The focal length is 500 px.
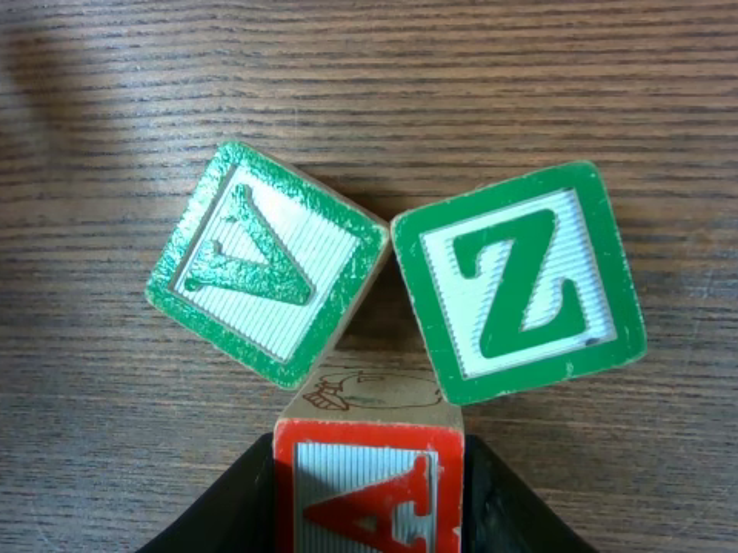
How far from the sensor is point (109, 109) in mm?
110

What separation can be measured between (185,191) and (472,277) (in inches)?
2.74

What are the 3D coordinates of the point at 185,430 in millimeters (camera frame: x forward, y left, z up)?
(115, 42, -36)

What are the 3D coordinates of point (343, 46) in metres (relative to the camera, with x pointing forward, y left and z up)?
(0.103, 0.005, 0.048)

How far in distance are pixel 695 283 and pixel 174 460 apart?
119 mm

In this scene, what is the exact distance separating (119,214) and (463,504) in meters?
0.09

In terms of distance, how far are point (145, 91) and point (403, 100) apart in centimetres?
5.7

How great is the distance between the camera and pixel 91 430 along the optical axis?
4.65 inches

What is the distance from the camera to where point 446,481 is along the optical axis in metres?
0.07

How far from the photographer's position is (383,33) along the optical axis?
0.334 feet

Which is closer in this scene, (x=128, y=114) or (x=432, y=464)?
(x=432, y=464)

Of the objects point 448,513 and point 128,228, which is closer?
point 448,513

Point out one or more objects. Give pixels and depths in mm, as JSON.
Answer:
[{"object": "cube", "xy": [368, 507], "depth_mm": 76}]

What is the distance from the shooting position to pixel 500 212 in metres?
0.07

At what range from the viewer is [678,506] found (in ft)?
0.34

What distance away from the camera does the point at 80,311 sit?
0.380ft

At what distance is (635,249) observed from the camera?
99 millimetres
